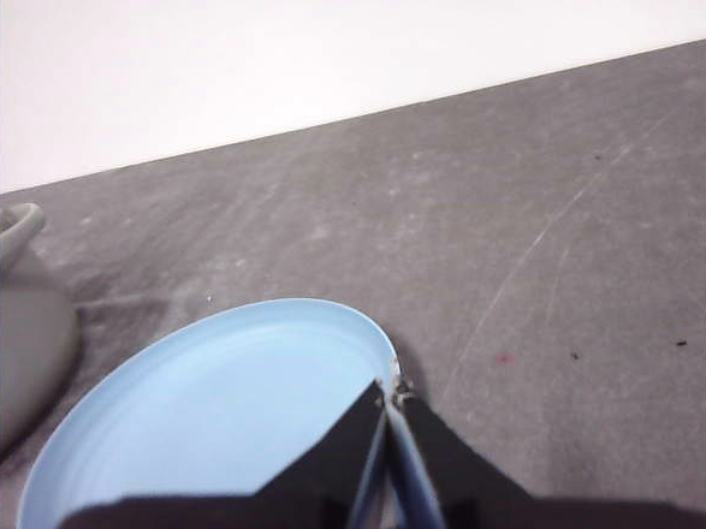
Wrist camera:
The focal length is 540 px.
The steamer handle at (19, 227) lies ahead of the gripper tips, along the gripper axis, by 18.5 cm.
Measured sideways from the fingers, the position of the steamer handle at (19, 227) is 20.9 cm to the left.
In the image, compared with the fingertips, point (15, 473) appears lower.
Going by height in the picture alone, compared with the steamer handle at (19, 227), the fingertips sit lower.
